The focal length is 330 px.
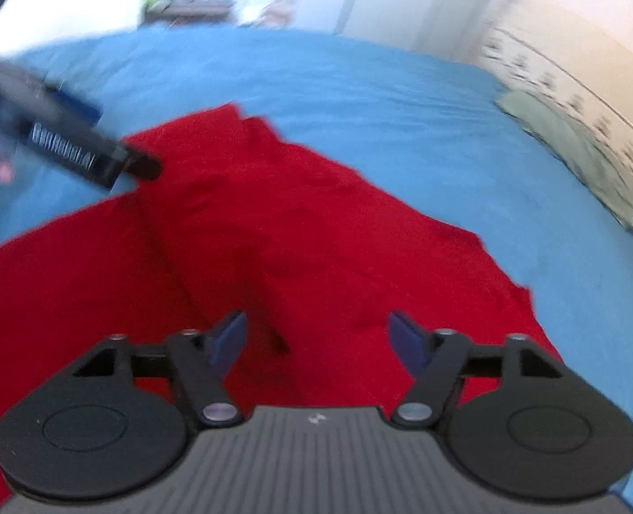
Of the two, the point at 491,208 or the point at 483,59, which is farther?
the point at 483,59

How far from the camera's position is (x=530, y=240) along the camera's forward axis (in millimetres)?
383

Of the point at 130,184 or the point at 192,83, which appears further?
the point at 192,83

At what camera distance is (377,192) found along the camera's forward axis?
306 millimetres

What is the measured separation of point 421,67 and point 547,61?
772 mm

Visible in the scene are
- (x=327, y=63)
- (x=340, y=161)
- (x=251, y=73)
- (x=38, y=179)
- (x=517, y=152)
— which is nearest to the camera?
(x=38, y=179)

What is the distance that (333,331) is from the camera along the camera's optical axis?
0.202m

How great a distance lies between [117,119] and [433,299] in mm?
331

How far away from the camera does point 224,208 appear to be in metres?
0.232

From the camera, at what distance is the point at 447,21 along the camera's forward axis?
1066mm

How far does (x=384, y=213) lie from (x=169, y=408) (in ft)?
0.847

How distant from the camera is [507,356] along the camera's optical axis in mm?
76

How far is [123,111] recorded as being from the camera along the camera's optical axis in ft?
0.882

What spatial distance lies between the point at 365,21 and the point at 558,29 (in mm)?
912

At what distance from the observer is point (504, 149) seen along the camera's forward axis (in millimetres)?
619

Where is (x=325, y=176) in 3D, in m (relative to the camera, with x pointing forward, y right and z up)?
(0.288, 0.008, 0.072)

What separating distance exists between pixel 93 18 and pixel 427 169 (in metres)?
1.222

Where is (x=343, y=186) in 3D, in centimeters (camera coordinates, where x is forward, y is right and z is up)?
(28.9, 2.4, 6.3)

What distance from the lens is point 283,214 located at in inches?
9.66

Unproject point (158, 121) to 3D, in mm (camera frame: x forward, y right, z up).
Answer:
(276, -155, 132)

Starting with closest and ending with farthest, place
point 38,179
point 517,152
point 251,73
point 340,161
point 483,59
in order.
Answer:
1. point 38,179
2. point 340,161
3. point 251,73
4. point 517,152
5. point 483,59

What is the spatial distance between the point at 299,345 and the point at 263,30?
0.624 metres
